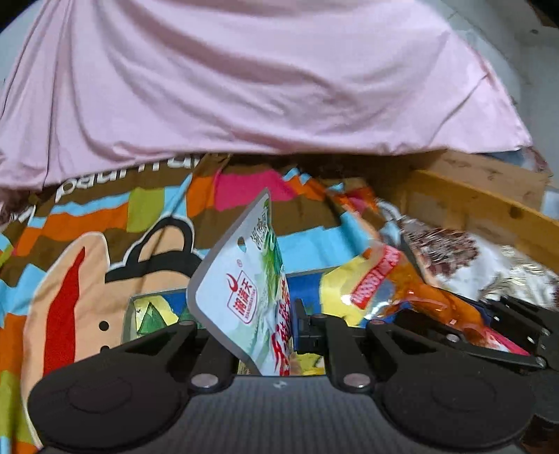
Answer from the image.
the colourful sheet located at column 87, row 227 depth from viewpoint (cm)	33
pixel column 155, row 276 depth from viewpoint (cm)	33
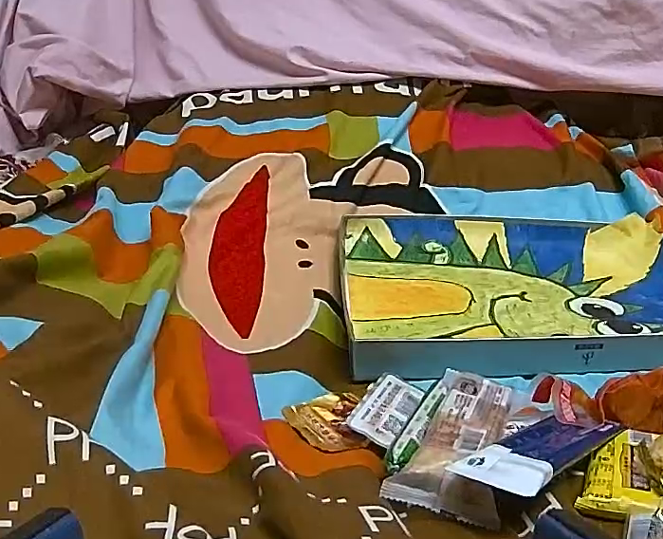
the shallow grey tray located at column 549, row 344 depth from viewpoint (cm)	52
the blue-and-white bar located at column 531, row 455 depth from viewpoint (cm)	34
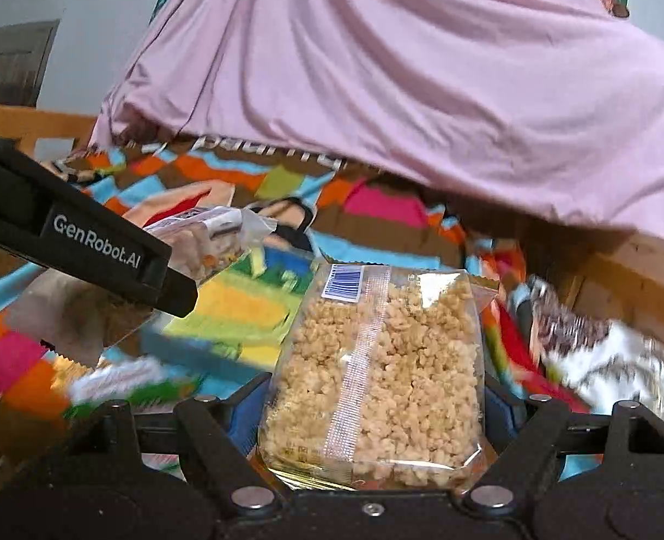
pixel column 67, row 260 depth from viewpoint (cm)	9
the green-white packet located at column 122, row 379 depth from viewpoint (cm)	30
